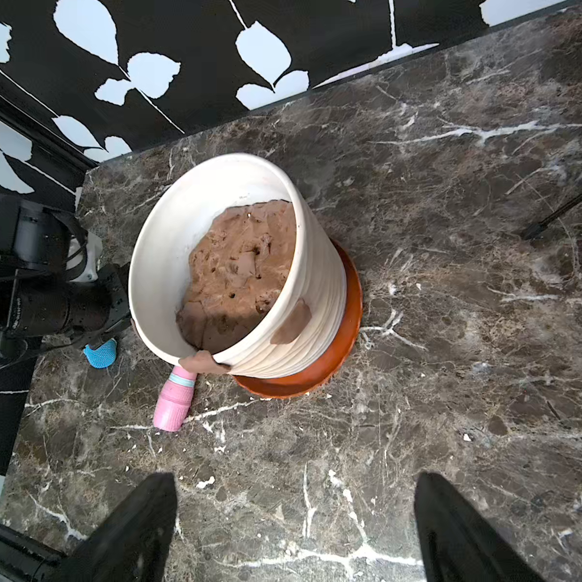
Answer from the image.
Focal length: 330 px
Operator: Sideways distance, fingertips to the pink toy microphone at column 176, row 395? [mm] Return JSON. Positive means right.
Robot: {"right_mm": -159}
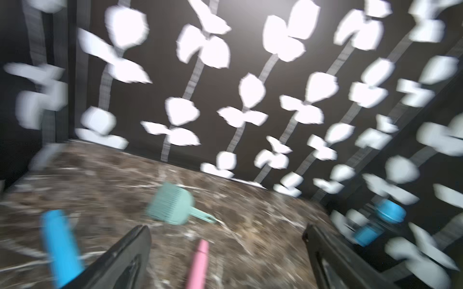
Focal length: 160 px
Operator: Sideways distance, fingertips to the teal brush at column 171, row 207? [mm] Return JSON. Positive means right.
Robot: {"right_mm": -162}
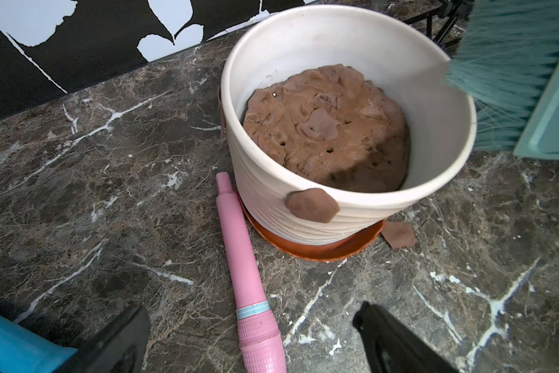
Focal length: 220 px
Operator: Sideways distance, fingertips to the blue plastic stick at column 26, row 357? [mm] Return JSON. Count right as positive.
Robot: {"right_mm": -224}
